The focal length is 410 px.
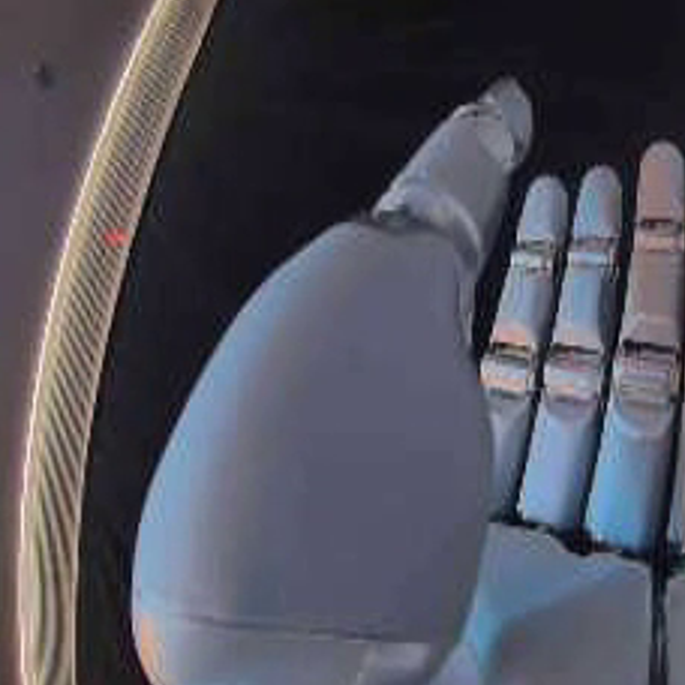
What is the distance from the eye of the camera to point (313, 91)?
2.948 ft

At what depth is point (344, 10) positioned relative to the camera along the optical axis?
898 mm

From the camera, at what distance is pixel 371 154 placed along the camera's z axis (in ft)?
2.476

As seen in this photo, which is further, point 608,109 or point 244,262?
point 244,262

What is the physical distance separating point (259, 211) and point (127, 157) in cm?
78.1

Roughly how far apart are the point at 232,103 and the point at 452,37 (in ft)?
2.330

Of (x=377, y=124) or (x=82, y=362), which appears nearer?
(x=377, y=124)

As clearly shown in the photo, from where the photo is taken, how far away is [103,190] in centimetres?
131.9

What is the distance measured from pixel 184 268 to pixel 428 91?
2.482 ft

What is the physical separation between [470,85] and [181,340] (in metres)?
0.850

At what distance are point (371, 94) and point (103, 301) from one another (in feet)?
3.624

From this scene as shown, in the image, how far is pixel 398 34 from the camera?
2.519 feet

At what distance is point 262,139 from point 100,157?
30.04 inches

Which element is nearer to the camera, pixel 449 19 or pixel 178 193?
pixel 449 19

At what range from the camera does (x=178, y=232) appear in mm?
1162

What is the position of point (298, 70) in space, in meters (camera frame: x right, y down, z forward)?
(-0.131, -0.550, 0.955)

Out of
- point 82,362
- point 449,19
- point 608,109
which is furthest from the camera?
point 82,362

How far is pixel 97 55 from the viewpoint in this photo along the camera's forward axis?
1.255 m

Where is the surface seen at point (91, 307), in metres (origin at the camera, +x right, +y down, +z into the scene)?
(-0.894, -0.074, 1.326)

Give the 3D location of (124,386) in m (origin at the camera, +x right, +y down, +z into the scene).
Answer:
(-0.698, 0.122, 1.231)

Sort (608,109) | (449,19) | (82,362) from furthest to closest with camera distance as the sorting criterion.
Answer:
1. (82,362)
2. (449,19)
3. (608,109)

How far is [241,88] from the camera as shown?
1.111 metres

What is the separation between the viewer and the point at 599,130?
0.484 m
